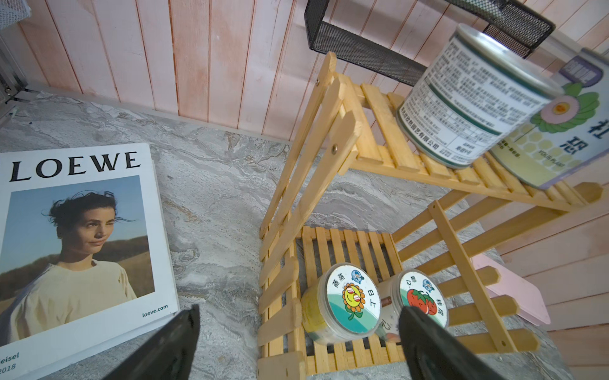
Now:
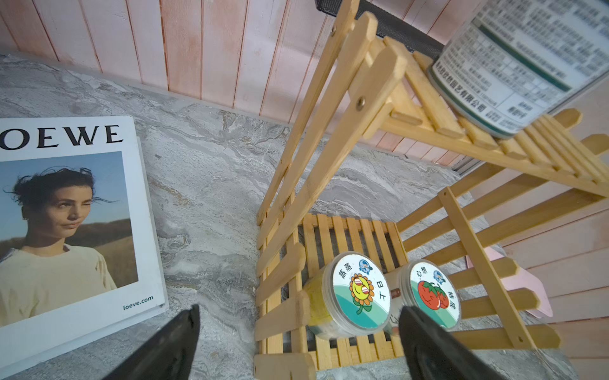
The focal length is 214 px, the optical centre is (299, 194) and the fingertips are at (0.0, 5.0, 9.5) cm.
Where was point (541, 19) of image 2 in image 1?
[469, 85]
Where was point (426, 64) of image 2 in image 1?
[397, 104]
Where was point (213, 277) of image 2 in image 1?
[220, 287]
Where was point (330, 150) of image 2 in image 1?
[315, 181]
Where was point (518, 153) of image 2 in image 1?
[470, 180]
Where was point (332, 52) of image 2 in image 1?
[317, 99]
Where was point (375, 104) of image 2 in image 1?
[343, 152]
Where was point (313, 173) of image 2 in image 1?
[303, 198]
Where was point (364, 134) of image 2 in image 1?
[338, 172]
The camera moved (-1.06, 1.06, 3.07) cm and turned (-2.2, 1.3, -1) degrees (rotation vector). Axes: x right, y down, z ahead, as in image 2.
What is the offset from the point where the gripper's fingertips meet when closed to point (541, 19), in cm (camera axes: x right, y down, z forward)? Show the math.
Same point in image 1: (469, 85)
Lens distortion: small
Without the rotation = (469, 85) rotated by (2.2, -1.3, 1) degrees = (466, 79)
Shift in x = 466 − 541 = -75 px
Pixels from centre = 466 − 299 = 167 px
Depth = (focal length × move right − pixels from centre × move ahead) / shift = (214 × (-1.06) − 167 × 3.07) / (-75) = (-226.84 − 512.69) / (-75) = -739.53 / (-75) = 9.9 cm
Right of the camera ≈ 11.2 cm
Down from the camera ≈ -7.6 cm
Offset = (right, down, depth) − fingertips = (11.2, -7.6, 9.9) − (0.0, 5.0, 9.5) = (11.2, -12.6, 0.4) cm
Is that point where the fingertips would close? no
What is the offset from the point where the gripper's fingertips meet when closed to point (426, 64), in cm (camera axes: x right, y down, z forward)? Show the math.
Same point in image 1: (397, 104)
Lens distortion: small
Without the rotation = (397, 104) rotated by (2.2, -1.3, 1) degrees = (394, 97)
Shift in y = 97 − 64 = 33 px
Pixels from centre = 97 − 194 = -97 px
Depth = (focal length × move down − pixels from centre × move ahead) / shift = (214 × 1.06 − (-97) × 3.07) / 33 = (226.84 − (-297.79)) / 33 = 524.63 / 33 = 15.9 cm
Right of the camera ≈ 9.5 cm
Down from the camera ≈ -9.1 cm
Offset = (right, down, depth) − fingertips = (9.5, -9.1, 15.9) − (0.0, 5.0, 9.5) = (9.5, -14.1, 6.4) cm
Is that point where the fingertips would close? no
